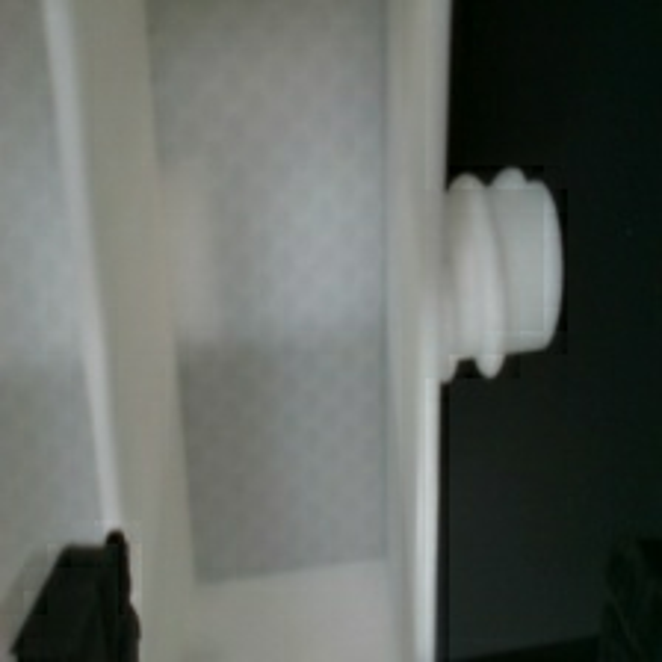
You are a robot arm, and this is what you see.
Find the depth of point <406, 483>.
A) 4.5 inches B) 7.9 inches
A)
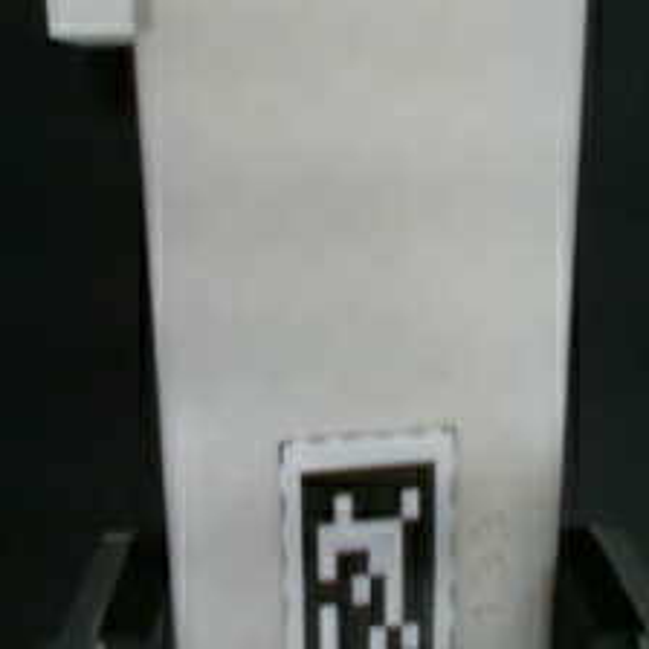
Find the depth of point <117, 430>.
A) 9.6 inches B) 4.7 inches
A)
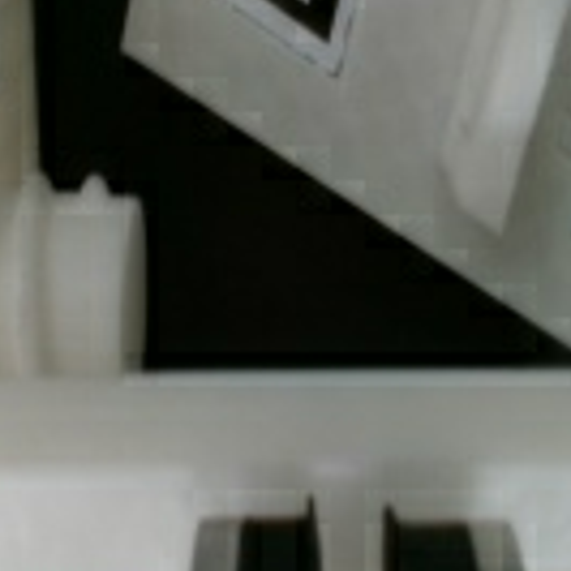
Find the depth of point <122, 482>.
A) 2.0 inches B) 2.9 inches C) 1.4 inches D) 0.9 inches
B)
